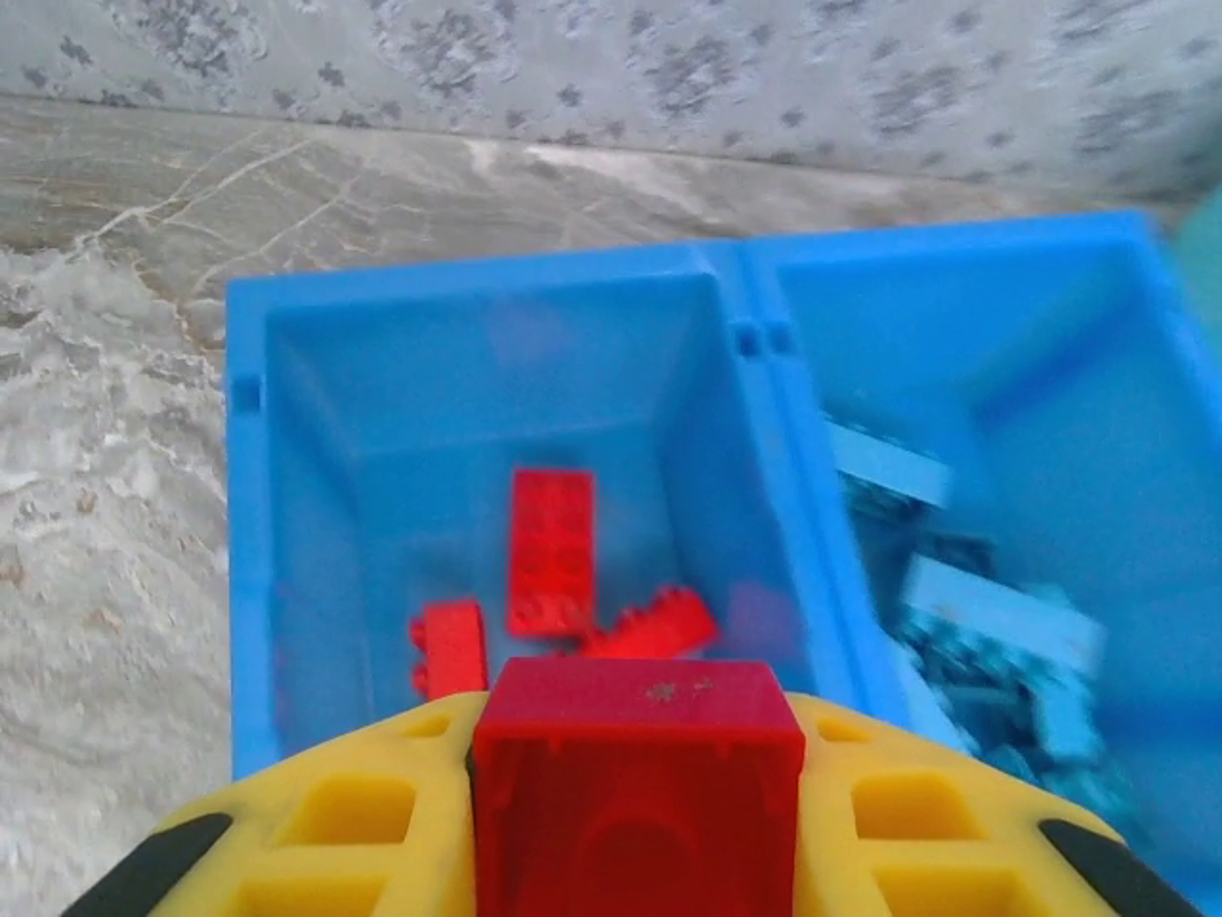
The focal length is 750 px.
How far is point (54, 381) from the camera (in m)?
0.307
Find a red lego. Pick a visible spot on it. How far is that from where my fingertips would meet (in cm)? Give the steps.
Where the fingertips would meet: at (630, 741), depth ≈ 9.3 cm
Red lego: at (636, 711), depth ≈ 6.8 cm
Forward = object depth − fingertip depth = 6.8 − 9.3 = -2.5 cm
Right of the fingertips ≈ 0.0 cm
Down from the fingertips ≈ -1.2 cm
Total distance = √(forward² + right² + down²) = √((-2.5)² + 0.0² + (-1.2)²) = 2.8 cm
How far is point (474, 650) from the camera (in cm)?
25.6
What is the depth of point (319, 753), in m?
0.073
